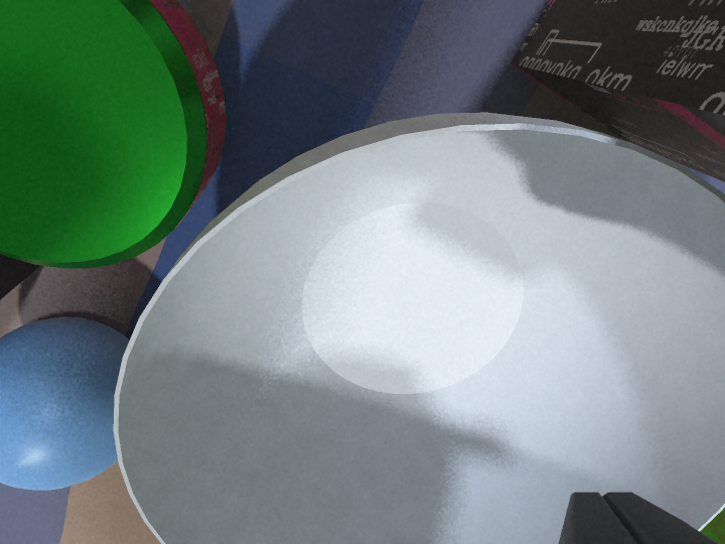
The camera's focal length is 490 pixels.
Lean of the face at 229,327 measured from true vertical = 37 degrees
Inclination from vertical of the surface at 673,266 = 25 degrees
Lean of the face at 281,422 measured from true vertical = 43 degrees
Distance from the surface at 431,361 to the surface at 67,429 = 13 cm
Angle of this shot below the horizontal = 62 degrees
